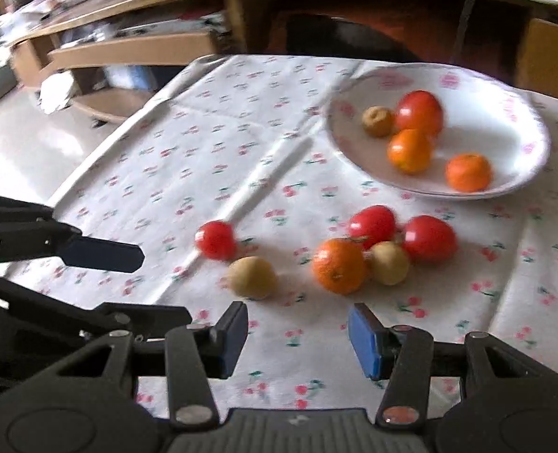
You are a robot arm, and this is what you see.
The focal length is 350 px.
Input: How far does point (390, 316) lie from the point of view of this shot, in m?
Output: 0.189 m
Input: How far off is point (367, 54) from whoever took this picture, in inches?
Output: 18.7 in
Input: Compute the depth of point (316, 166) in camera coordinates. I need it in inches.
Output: 11.1 in
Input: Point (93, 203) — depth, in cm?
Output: 31.7 cm
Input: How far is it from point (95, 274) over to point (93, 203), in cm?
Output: 9.2 cm
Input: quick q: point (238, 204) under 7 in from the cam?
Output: nope
